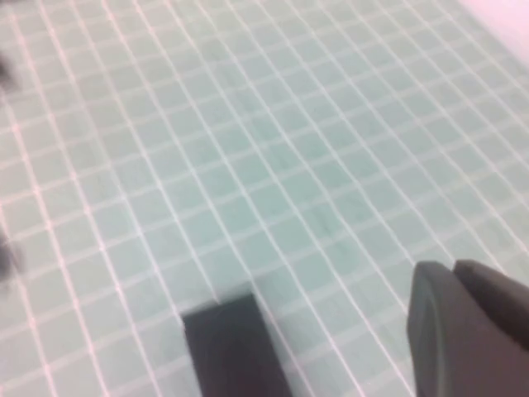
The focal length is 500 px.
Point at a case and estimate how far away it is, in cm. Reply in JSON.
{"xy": [235, 352], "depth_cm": 43.4}
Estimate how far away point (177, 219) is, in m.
0.55
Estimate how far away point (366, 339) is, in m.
0.49
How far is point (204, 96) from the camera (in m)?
0.64
